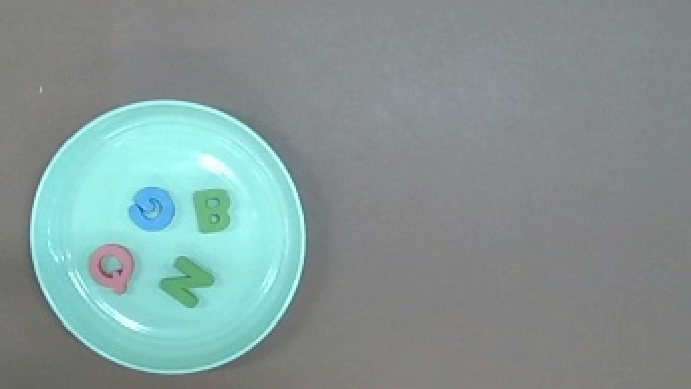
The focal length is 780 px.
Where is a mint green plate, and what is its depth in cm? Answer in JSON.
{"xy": [170, 224], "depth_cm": 58.1}
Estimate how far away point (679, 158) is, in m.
0.580
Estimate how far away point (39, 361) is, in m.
0.605
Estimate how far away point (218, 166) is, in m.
0.573
